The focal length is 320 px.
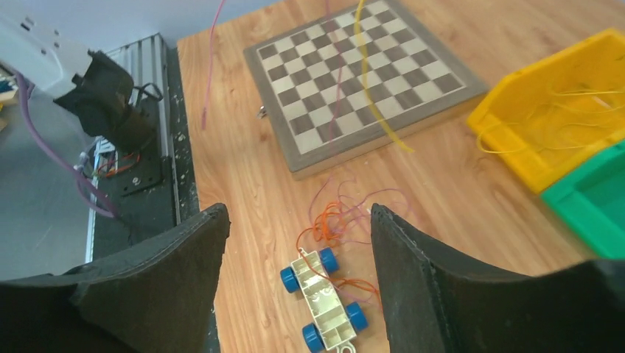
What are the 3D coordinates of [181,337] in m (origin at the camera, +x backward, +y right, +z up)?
(-0.095, -0.039, -0.049)

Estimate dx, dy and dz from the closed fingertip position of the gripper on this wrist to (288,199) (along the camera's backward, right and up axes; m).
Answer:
(-0.272, -0.022, -0.015)

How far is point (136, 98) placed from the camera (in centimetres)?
57.1

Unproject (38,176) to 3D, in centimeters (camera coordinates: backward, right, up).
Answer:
(-53.0, -45.8, -0.2)

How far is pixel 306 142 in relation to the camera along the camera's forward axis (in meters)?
0.432

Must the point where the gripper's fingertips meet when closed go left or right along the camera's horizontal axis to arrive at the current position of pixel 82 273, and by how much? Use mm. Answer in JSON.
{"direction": "left", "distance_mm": 44}

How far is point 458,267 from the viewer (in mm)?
74

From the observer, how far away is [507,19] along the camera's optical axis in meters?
0.513

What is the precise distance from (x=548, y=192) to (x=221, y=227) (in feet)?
1.116

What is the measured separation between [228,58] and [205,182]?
0.274 metres

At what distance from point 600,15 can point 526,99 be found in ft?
0.793

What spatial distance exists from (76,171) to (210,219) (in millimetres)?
419

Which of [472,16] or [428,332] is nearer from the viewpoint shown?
[428,332]

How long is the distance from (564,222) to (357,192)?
0.227 metres

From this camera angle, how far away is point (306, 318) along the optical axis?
340 mm

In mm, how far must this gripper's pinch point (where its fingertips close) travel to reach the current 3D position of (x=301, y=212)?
259

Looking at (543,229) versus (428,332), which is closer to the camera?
(428,332)

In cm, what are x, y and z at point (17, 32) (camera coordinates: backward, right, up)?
(-33.2, -30.8, 15.0)

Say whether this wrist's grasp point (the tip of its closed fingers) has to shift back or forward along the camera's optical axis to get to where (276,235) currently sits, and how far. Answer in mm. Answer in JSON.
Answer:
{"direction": "forward", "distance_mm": 248}

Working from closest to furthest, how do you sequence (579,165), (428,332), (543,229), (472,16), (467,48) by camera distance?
1. (428,332)
2. (579,165)
3. (543,229)
4. (467,48)
5. (472,16)

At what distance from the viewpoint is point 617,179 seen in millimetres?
347

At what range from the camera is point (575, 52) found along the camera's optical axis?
1.176 feet

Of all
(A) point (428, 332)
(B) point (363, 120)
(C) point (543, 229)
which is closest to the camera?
(A) point (428, 332)

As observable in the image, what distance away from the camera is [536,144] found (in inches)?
15.28

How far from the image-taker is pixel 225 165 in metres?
0.471

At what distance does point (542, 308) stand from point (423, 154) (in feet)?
1.295

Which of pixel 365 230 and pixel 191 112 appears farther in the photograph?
pixel 191 112
